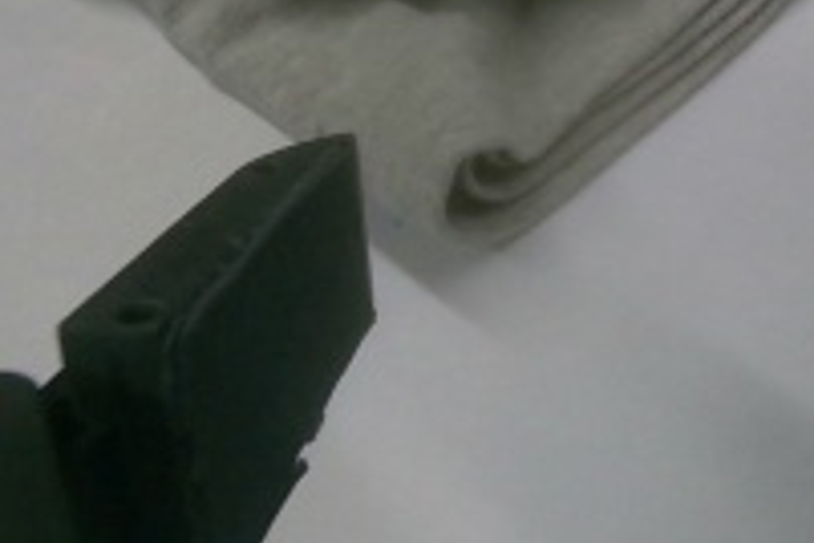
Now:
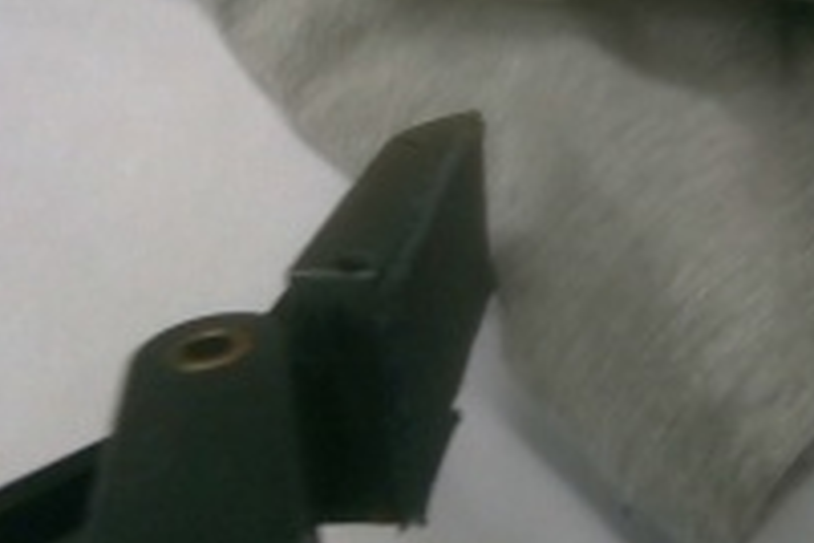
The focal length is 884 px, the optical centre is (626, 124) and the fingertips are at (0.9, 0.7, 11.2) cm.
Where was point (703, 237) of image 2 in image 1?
[457, 92]
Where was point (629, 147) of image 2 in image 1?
[418, 54]
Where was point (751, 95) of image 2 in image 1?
[496, 23]
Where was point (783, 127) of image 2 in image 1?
[518, 41]
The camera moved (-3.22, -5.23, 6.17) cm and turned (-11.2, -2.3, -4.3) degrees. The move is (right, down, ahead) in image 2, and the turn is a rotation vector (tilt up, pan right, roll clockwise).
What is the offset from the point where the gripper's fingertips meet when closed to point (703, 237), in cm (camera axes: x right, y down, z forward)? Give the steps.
Match in image 1: (457, 92)
Lens distortion: small
With the camera's turn undone = (457, 92) rotated by (11.2, 2.3, 4.3) degrees = (499, -95)
Shift in y = -95 - 237 = -332 px
Pixels from centre = -95 - 124 = -219 px
Depth = (focal length · move down - pixels from centre · move ahead) / shift = (884 · (-5.23) - (-219) · 6.17) / (-332) = (-4623.32 - (-1351.23)) / (-332) = -3272.09 / (-332) = 9.9 cm
Right of the camera = (x - centre x) · depth / focal length = (703 - 626) · 9.9 / 884 = 0.9 cm
Down from the camera = (y - centre y) · depth / focal length = (237 - 124) · 9.9 / 884 = 1.3 cm
From the fingertips = (right, down, depth) - fingertips = (0.9, 1.3, 9.9) - (0.9, 0.7, 11.2) = (0.0, 0.6, -1.3) cm
Is that point where the fingertips would close? yes
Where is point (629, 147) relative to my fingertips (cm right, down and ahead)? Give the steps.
Match in image 1: (418, 54)
Lens distortion: small
With the camera's turn undone = (418, 54) rotated by (11.2, 2.3, 4.3) degrees = (461, -138)
Shift in y = -138 - 147 = -285 px
Pixels from centre = -138 - 124 = -262 px
Depth = (focal length · move down - pixels from centre · move ahead) / shift = (884 · (-5.23) - (-262) · 6.17) / (-285) = (-4623.32 - (-1616.54)) / (-285) = -3006.78 / (-285) = 10.6 cm
Right of the camera = (x - centre x) · depth / focal length = (629 - 626) · 10.6 / 884 = 0.0 cm
Down from the camera = (y - centre y) · depth / focal length = (147 - 124) · 10.6 / 884 = 0.3 cm
From the fingertips = (right, down, depth) - fingertips = (0.0, 0.3, 10.6) - (0.9, 0.7, 11.2) = (-0.9, -0.4, -0.6) cm
Is that point where the fingertips would close? yes
